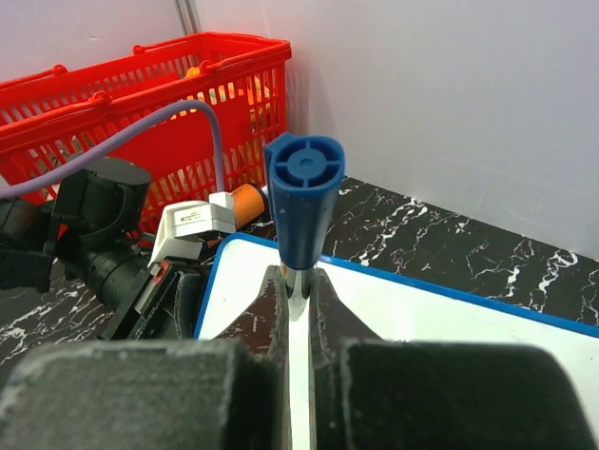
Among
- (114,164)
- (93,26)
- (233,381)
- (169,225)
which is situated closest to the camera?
(233,381)

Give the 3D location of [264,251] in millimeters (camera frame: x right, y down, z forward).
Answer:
(-28, 21, 301)

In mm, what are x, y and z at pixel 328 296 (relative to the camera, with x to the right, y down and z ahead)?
(9, 21, 110)

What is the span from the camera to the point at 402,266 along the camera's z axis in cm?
49.3

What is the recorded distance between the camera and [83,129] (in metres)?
0.450

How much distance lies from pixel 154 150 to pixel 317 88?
29.3 centimetres

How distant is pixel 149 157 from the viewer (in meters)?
0.523

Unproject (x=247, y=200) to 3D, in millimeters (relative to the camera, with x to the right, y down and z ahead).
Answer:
(-82, -39, 594)

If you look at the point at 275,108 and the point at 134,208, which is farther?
the point at 275,108

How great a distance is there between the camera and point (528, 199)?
477 mm

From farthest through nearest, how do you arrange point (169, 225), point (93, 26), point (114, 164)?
point (93, 26), point (114, 164), point (169, 225)

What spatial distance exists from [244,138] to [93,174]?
1.074ft

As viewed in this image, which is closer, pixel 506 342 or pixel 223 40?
pixel 506 342

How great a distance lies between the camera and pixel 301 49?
62.0 centimetres

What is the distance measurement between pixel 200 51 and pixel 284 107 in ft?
0.924

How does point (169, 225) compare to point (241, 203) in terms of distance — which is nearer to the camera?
point (169, 225)

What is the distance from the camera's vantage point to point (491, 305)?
0.727 feet

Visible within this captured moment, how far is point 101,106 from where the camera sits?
1.462ft

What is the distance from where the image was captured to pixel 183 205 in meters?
0.315

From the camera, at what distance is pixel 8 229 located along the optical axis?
29.0 centimetres

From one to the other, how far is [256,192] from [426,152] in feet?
0.889

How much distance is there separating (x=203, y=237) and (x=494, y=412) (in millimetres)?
310

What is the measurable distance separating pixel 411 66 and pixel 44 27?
23.77 inches
